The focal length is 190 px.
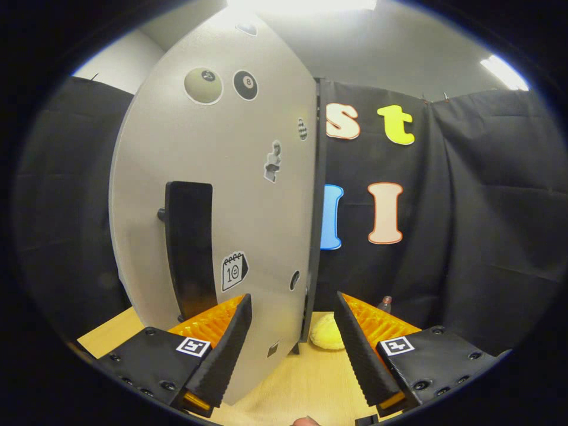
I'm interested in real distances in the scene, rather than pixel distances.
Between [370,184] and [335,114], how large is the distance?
0.43 m

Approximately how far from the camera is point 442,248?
0.69 metres

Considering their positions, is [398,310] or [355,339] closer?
[355,339]

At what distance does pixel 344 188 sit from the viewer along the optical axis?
2.678 feet

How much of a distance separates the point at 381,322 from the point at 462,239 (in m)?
0.87

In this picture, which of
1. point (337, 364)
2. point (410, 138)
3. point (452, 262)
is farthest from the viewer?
point (410, 138)

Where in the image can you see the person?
(305, 421)

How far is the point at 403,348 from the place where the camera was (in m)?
0.06

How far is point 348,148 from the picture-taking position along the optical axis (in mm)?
811

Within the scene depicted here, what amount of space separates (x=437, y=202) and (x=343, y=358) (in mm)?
858

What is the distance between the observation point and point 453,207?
2.157 feet

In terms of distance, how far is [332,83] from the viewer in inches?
32.30

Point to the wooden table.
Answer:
(303, 378)

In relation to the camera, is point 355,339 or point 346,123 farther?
point 346,123

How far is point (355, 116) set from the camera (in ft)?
2.63

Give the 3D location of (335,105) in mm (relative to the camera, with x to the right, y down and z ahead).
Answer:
(249, -627, 814)

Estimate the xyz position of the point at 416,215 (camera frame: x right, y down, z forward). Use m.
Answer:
(0.606, 0.004, 0.745)

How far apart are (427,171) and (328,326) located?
889 millimetres

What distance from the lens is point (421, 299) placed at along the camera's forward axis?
71.2cm

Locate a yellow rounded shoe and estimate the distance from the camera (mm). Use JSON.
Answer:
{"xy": [327, 332], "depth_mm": 524}
